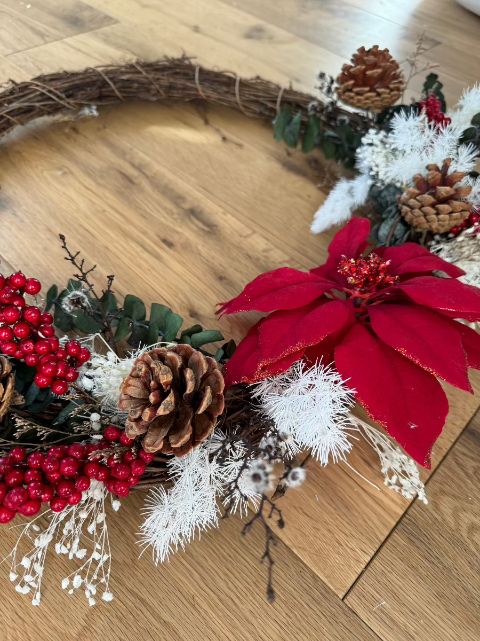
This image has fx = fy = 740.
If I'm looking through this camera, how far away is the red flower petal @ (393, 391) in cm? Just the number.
39.8
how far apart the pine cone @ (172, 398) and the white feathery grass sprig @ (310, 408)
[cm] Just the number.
7.8
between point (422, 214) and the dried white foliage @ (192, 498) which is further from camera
point (422, 214)
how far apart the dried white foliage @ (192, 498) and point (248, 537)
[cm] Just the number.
4.7
